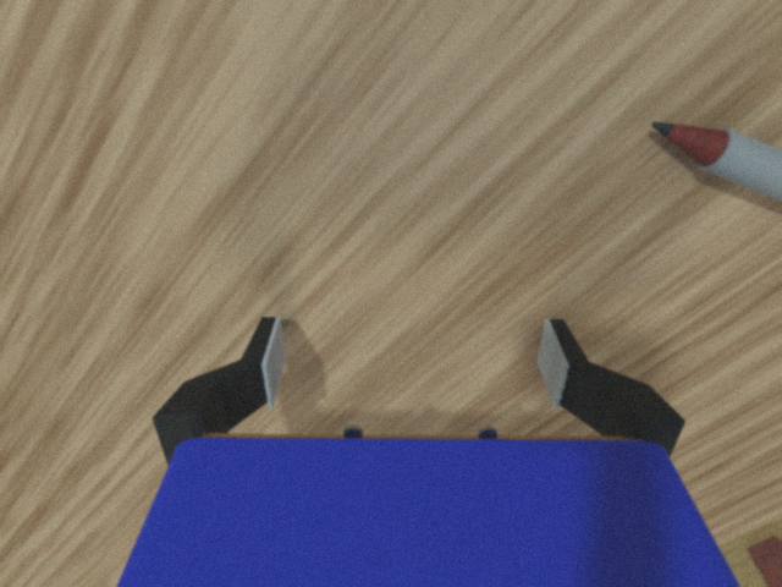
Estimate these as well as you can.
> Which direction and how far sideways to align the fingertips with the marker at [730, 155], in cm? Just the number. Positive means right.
+8.4
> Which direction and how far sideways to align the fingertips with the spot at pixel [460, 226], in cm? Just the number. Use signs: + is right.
+1.5
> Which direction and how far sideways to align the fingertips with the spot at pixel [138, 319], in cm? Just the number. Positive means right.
-10.0
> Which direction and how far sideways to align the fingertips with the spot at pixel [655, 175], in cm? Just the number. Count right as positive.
+7.2
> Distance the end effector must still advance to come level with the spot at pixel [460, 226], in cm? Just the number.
0.8
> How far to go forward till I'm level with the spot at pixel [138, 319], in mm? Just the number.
11
